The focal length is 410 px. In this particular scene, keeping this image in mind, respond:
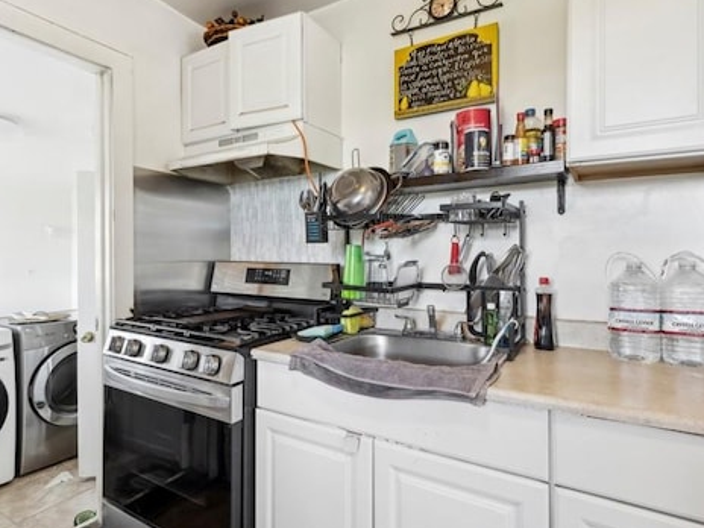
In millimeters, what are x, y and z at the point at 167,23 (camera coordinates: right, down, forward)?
(-938, -1219, 2050)

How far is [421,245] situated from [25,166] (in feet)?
12.0

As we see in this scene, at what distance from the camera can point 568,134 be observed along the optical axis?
1.25m

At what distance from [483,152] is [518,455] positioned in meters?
1.02

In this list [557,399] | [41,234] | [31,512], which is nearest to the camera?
[557,399]

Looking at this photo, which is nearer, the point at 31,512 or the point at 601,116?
the point at 601,116

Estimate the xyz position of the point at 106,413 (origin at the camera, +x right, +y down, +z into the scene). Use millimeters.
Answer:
(-1029, 626, 1680)

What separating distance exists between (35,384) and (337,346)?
204 centimetres

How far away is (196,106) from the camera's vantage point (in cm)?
204

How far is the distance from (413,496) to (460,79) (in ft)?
5.01

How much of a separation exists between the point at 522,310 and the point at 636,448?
71 centimetres

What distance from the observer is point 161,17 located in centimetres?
202

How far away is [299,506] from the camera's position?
50.4 inches

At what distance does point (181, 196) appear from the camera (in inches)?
83.5

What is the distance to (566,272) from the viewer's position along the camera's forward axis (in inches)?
59.7

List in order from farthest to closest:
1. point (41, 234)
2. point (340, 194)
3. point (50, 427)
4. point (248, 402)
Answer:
1. point (41, 234)
2. point (50, 427)
3. point (340, 194)
4. point (248, 402)

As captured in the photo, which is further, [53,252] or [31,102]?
[53,252]

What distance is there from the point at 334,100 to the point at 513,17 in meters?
0.80

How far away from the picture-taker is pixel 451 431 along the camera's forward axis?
1.06 meters

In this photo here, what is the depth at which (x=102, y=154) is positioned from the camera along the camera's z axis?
1815 mm

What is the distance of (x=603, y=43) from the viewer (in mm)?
1184

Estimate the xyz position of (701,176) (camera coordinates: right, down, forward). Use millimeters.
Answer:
(1107, -277, 1335)

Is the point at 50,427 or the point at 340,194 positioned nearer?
the point at 340,194
